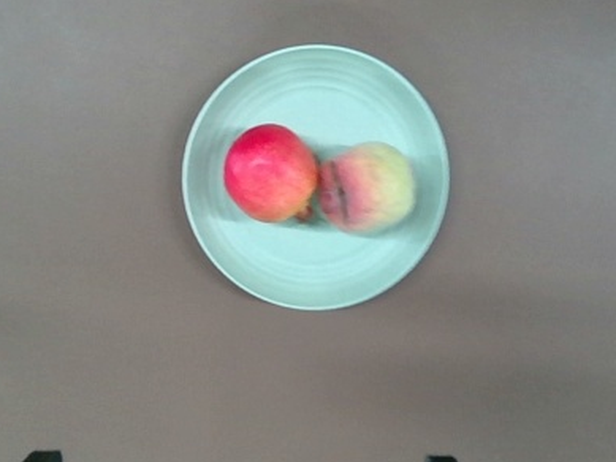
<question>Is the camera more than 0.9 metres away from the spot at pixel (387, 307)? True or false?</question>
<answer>false</answer>
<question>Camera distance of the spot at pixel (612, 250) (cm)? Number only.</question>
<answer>57.1</answer>
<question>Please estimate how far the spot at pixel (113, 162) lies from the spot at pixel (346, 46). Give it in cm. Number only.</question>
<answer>22.8</answer>
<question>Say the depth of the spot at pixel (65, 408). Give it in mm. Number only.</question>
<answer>571</answer>
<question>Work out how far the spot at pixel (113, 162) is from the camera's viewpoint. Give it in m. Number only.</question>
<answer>0.540</answer>
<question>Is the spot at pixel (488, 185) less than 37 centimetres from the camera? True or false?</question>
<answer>false</answer>
